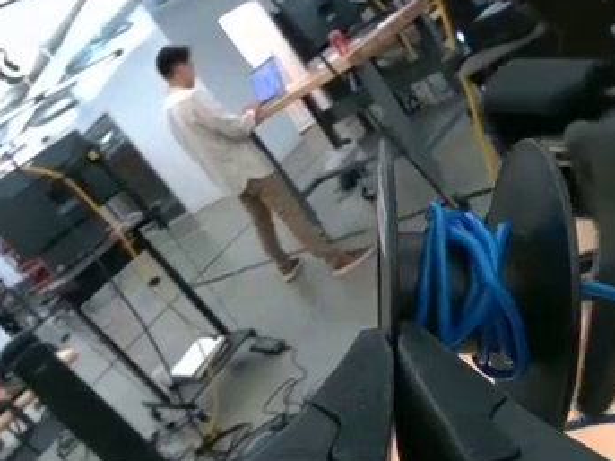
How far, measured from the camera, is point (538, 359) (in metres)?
0.12

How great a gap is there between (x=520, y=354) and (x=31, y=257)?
2.72 meters

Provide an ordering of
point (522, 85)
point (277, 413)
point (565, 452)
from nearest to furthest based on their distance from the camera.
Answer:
point (565, 452) < point (522, 85) < point (277, 413)

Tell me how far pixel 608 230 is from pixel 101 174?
2804 millimetres

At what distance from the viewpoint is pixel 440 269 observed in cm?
12.2

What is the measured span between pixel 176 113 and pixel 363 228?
1.27 m

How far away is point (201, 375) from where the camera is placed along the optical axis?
9.682 feet

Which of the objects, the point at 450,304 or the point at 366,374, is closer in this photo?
the point at 366,374

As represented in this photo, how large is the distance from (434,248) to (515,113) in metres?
0.09

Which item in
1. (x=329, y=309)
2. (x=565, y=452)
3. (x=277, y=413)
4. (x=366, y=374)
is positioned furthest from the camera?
(x=329, y=309)

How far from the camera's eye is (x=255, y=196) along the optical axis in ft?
11.21

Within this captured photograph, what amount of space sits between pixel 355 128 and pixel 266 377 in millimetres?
1651

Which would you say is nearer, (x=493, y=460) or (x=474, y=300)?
(x=493, y=460)

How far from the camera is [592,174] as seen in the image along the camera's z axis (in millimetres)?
162

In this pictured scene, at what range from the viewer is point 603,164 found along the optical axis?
0.16 m

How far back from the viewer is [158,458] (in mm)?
1973

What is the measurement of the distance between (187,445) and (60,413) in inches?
42.55

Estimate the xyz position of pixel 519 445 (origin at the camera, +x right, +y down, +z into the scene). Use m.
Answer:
(0.022, 0.023, 0.059)

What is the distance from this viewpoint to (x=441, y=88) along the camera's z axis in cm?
335.1

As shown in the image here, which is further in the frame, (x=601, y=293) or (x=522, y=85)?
(x=522, y=85)

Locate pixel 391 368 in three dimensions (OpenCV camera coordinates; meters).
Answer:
(0.012, 0.020, 0.081)

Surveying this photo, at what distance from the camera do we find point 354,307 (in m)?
2.88

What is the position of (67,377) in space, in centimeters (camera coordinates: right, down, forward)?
(-74.2, 45.7, 183.1)
